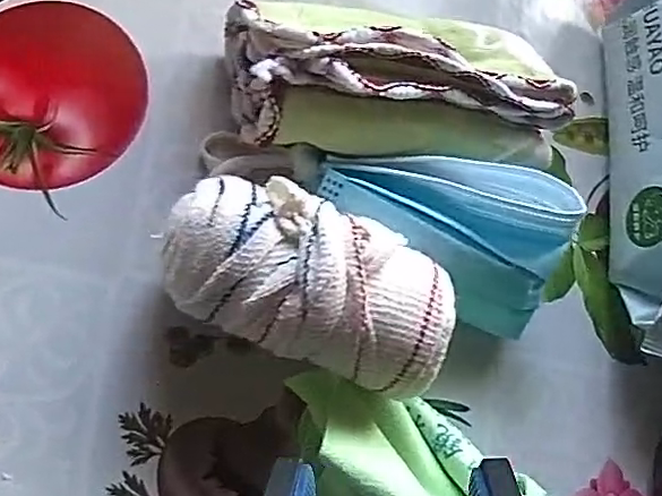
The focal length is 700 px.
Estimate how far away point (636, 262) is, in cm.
25.3
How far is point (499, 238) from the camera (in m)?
0.216
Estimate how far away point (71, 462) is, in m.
0.177
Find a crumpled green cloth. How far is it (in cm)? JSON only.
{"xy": [378, 452], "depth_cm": 19.4}
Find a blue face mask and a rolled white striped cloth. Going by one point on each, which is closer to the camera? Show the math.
Blue face mask: pixel (457, 211), depth ~ 21.2 cm
Rolled white striped cloth: pixel (311, 282), depth ~ 17.2 cm
Depths: 17.2 < 21.2
Closer: rolled white striped cloth
